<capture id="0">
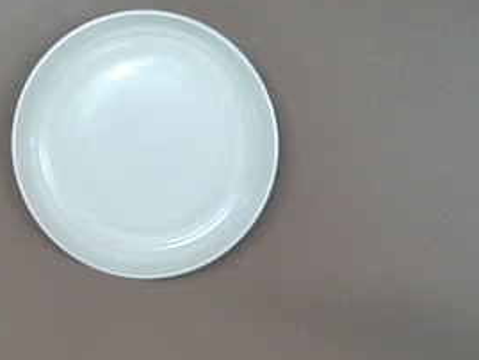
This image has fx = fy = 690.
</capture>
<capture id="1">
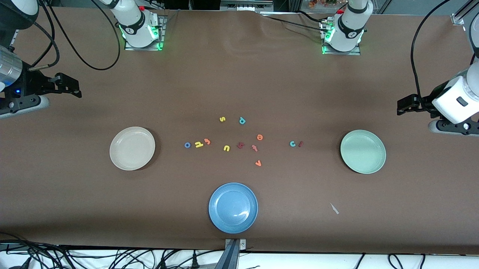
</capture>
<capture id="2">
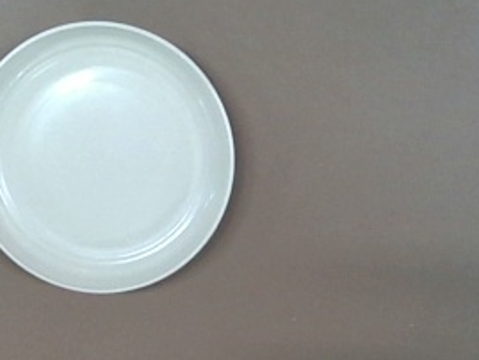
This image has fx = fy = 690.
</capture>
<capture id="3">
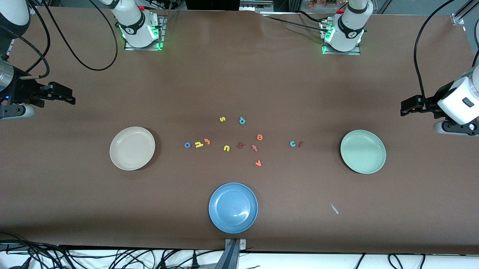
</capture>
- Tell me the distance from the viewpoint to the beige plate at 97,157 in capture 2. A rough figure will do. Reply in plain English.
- Along the camera's viewing axis, the beige plate at 97,157 in capture 2 is 519mm out.
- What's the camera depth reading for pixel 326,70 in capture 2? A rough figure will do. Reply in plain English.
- Pixel 326,70 in capture 2 has a depth from the camera of 527mm.
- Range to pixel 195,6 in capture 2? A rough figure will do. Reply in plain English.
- Looking through the camera, pixel 195,6 in capture 2 is about 516mm away.
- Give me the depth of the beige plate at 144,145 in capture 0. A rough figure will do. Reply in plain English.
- The depth of the beige plate at 144,145 in capture 0 is 532mm.
